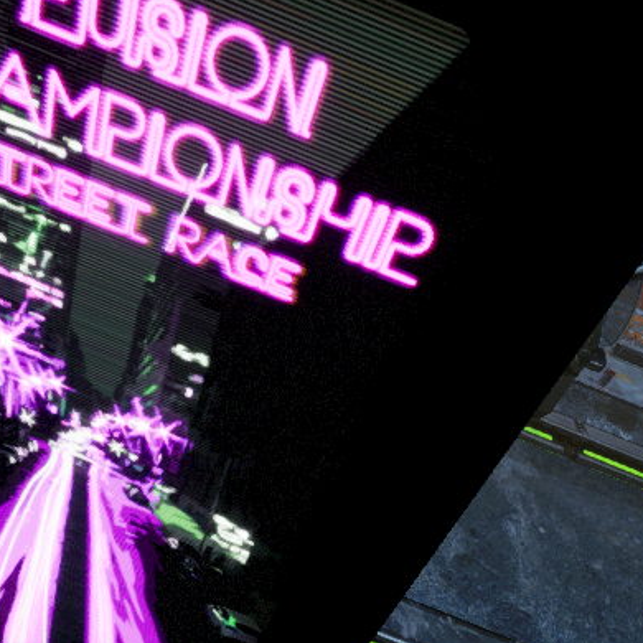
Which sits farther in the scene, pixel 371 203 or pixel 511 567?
pixel 511 567

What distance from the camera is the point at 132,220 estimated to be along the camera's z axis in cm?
124

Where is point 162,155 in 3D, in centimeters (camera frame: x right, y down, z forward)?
(-35, -36, 116)

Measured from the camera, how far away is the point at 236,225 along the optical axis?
3.93 ft

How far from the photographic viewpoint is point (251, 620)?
1835 millimetres

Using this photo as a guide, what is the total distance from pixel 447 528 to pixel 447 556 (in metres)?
8.48

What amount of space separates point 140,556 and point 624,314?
19.2m

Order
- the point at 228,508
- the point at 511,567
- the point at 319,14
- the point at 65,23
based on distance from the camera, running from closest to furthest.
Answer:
1. the point at 319,14
2. the point at 65,23
3. the point at 228,508
4. the point at 511,567

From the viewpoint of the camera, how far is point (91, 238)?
1.28 meters

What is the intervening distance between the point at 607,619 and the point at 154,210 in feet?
35.3

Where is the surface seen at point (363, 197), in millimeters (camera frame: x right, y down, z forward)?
(88, -265, 1121)

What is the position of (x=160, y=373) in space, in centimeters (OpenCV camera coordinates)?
(-43, 14, 142)

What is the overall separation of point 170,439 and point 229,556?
477mm

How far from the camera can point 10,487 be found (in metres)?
1.73

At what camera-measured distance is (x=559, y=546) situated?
10.1 meters

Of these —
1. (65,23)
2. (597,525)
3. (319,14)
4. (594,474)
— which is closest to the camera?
(319,14)

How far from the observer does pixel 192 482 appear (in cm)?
158

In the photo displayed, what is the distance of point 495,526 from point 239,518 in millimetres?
9571

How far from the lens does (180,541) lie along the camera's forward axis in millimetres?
1713

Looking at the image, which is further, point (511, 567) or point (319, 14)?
point (511, 567)

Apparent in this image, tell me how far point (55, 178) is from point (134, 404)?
0.63m

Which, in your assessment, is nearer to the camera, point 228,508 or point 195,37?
point 195,37

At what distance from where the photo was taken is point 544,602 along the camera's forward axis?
346 inches
